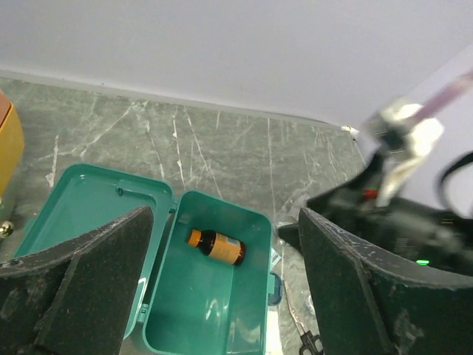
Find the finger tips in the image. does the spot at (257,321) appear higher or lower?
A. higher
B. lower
B.
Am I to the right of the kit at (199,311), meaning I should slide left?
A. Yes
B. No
A.
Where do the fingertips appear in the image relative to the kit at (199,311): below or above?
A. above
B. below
A.
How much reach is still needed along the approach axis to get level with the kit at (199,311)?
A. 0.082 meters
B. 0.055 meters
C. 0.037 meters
B.
